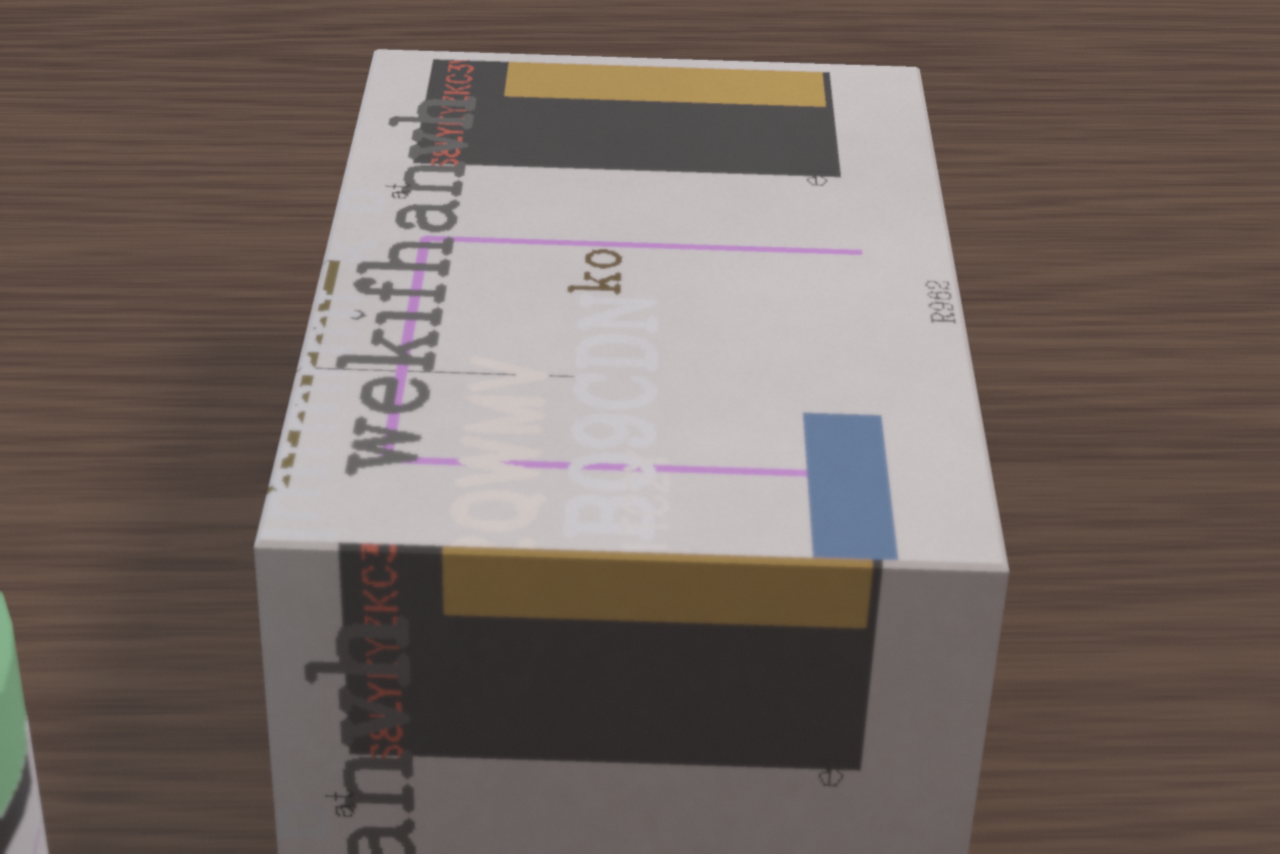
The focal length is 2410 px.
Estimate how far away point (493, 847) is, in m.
0.360
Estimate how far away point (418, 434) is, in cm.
35.0
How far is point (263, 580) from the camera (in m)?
0.332
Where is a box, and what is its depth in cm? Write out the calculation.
Location: (632, 473)
Endpoints: (277, 451), (987, 451)
Size in pixels = 987 − 277 = 710 px
Actual size ≈ 10.2 cm
Distance from the camera = focal length × actual size / size in pixels = 2410 × 10.2 / 710 = 34.6 cm
